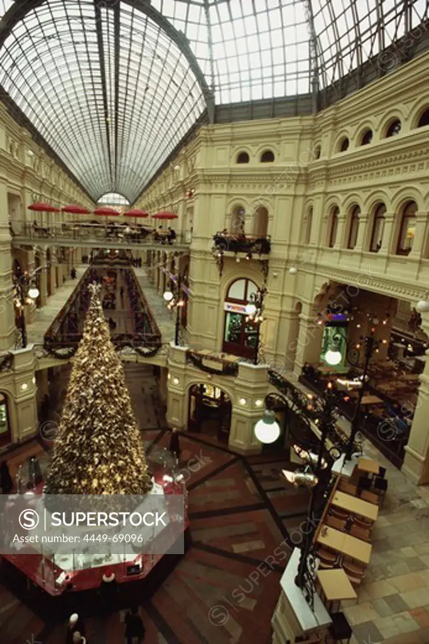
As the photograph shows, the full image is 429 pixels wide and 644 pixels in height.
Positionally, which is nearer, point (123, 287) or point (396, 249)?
point (396, 249)

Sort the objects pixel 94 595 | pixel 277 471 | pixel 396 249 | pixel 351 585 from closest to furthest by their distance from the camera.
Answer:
1. pixel 351 585
2. pixel 94 595
3. pixel 396 249
4. pixel 277 471

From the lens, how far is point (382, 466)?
11172 mm

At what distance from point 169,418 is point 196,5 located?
21142 mm

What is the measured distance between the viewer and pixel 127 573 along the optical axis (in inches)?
426

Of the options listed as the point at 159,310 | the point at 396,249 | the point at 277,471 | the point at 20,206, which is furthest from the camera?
the point at 159,310

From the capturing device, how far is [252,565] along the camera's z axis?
12.0 metres

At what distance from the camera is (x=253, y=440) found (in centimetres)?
1820

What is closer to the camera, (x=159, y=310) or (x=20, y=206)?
(x=20, y=206)

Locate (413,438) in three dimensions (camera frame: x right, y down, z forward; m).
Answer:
(6.01, 3.52, 11.29)

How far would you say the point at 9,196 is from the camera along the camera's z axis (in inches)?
859

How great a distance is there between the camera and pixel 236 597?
35.6 feet

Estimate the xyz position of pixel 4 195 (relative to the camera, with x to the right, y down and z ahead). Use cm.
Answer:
(-1013, -606, 1800)

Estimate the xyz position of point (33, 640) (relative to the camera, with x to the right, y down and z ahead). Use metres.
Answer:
(-4.59, 8.07, 9.48)

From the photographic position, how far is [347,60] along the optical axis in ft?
49.7

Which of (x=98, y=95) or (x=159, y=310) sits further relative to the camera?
(x=98, y=95)

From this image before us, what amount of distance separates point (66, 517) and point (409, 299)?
12401 millimetres

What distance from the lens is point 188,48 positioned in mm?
19594

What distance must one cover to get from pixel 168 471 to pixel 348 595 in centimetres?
1113

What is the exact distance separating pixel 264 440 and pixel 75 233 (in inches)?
846

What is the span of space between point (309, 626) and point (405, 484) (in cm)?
587

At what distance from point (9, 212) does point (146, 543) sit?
20278 millimetres

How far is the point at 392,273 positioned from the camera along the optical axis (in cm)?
1295
